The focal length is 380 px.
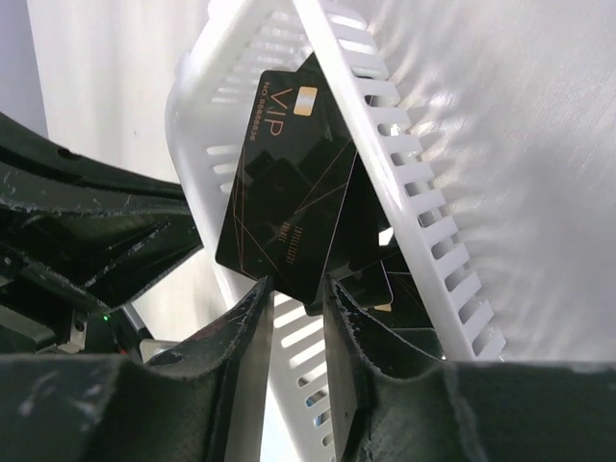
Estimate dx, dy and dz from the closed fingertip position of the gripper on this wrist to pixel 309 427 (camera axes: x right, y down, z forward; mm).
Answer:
(4, 68, 22)

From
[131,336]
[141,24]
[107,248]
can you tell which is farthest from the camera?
[131,336]

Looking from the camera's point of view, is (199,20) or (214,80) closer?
(214,80)

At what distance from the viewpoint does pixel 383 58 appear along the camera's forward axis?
0.130 meters

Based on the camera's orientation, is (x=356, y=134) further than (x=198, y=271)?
No

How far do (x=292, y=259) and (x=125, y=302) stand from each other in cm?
9.8

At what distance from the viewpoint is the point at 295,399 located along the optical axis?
170 mm

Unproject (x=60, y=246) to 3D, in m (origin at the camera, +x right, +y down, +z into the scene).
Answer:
(-0.108, 0.006, 0.163)

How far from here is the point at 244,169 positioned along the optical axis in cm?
15.3

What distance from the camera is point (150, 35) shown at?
0.242m

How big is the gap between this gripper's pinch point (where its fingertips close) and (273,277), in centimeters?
1.0

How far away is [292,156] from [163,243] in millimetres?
85

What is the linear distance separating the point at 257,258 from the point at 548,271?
100mm

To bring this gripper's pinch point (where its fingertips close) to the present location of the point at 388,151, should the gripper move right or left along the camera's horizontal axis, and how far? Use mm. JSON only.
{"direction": "right", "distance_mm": 25}

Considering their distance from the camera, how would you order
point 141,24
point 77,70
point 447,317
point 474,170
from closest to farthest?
point 447,317 → point 474,170 → point 141,24 → point 77,70

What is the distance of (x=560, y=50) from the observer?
0.308 ft

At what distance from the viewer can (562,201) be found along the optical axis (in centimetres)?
10.2

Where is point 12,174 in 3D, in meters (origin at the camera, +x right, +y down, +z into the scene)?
(-0.110, -0.022, 0.138)

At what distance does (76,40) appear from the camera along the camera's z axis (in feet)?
1.129

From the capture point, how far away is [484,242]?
0.120 metres

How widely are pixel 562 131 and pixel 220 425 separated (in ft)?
0.349

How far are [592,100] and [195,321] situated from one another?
290 mm

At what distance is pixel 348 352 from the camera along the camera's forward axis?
0.084 metres

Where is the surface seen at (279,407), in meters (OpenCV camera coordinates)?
(-0.012, 0.076, 0.164)

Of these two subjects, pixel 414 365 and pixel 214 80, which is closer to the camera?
pixel 414 365

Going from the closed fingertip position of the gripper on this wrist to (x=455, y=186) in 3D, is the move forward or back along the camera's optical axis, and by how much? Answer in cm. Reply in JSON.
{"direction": "back", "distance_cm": 2.6}

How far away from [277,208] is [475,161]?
71 mm
